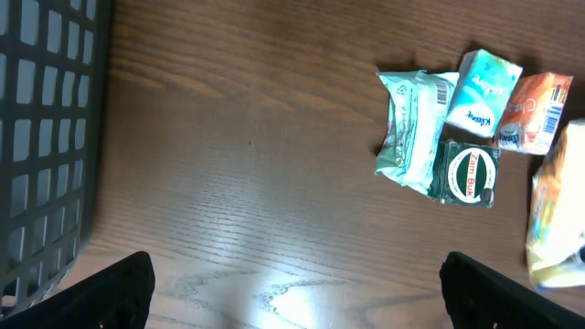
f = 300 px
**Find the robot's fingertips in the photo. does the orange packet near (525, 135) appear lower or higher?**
higher

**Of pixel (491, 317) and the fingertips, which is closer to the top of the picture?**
the fingertips

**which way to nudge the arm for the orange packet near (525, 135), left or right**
right

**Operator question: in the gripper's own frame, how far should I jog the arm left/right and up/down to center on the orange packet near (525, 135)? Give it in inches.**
8.6 inches to the right, 1.0 inches down

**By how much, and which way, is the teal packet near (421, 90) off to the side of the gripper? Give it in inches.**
4.7 inches to the right

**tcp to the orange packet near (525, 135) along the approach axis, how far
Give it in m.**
0.192 metres

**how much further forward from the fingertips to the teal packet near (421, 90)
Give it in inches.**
8.2 inches

